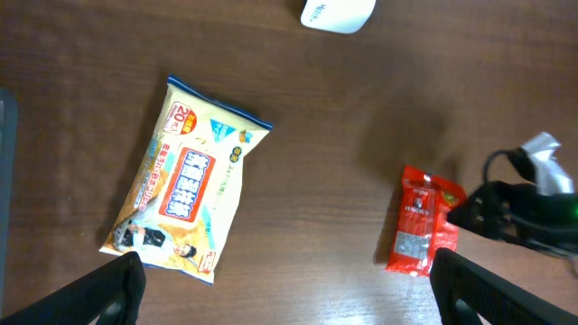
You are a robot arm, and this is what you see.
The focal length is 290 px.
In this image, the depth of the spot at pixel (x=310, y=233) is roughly 16.4 inches.
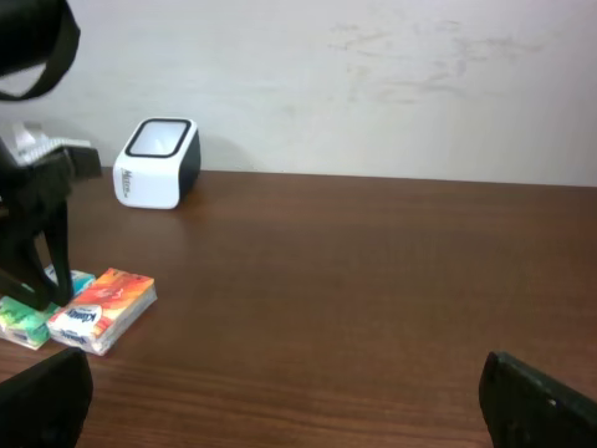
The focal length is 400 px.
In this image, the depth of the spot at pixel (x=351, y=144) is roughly 23.9 inches.
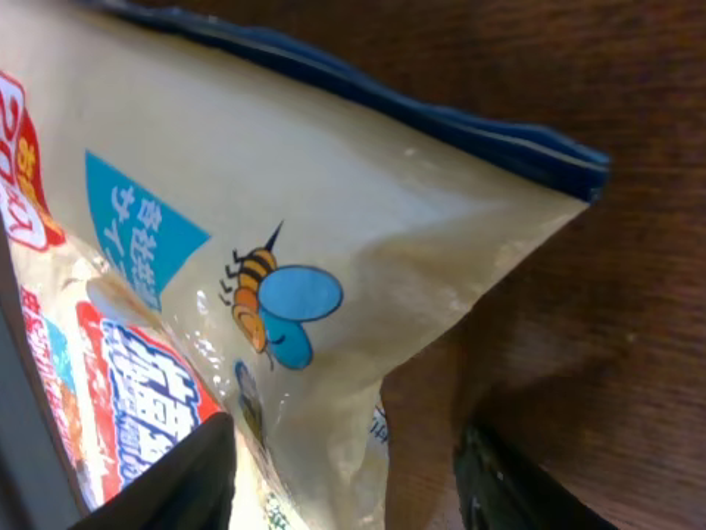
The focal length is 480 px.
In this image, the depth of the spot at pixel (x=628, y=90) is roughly 2.5 inches.
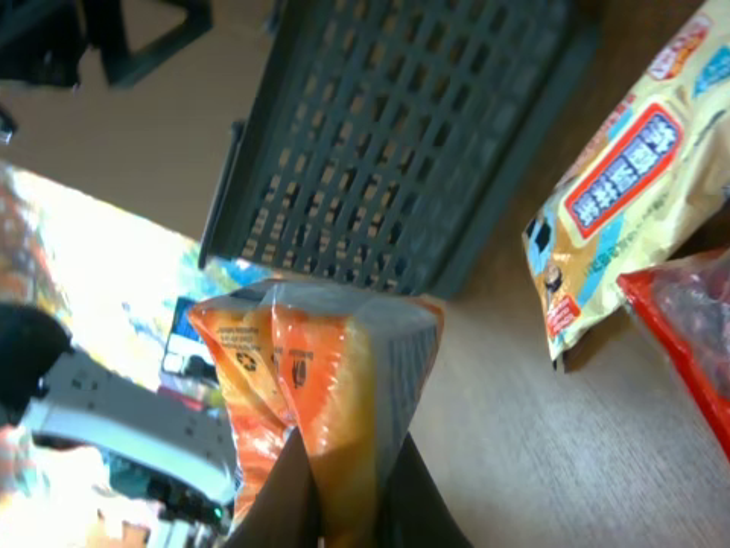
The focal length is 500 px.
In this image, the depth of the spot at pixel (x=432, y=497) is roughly 2.6 inches.
